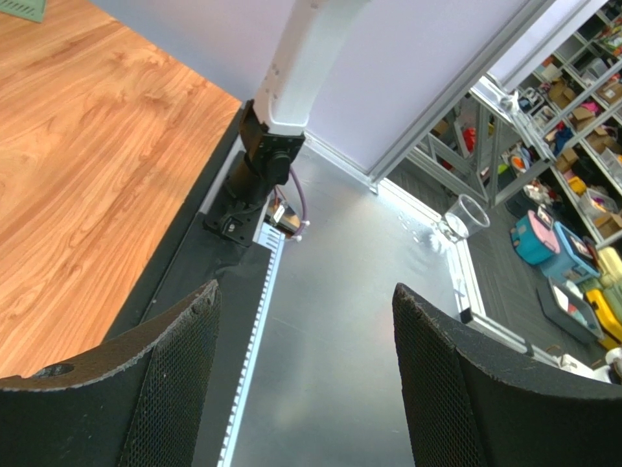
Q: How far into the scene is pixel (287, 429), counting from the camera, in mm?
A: 444 mm
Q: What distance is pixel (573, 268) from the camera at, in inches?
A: 140.8 in
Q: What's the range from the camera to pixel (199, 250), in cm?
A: 52.7 cm
